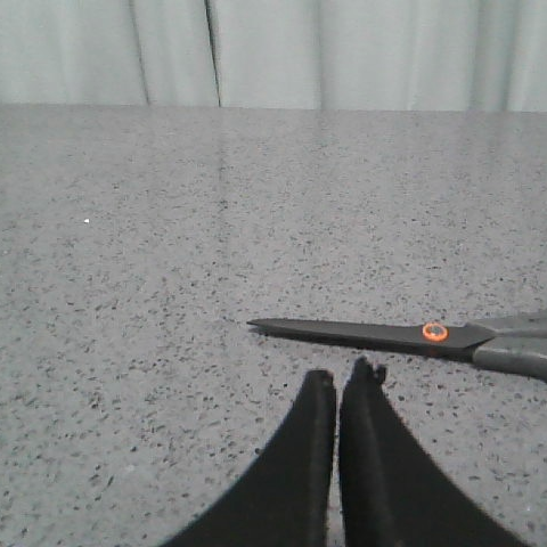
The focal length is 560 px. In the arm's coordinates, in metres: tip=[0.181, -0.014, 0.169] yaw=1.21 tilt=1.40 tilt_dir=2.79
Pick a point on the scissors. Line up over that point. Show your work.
Scissors: at (511, 339)
Where the gripper would land: below the picture
Gap right in the picture ≈ 0.075 m
Gap up in the picture ≈ 0.102 m
Picture right, in the arm's axes = (cos(yaw), sin(yaw)) = (cos(1.21), sin(1.21)) = (0.353, 0.936)
Picture up, in the arm's axes = (-sin(yaw), cos(yaw)) = (-0.936, 0.353)
Move = gap right · picture right + gap up · picture up = 0.075 · (0.353, 0.936) + 0.102 · (-0.936, 0.353) = (-0.069, 0.106) m
Target = tip + move = (0.181, -0.014) + (-0.069, 0.106) = (0.112, 0.092) m
Length of the move = √((-0.069)² + 0.106²) = 0.126 m
Already lined up (within 0.02 m)? 0.126 ≥ 0.02, so no
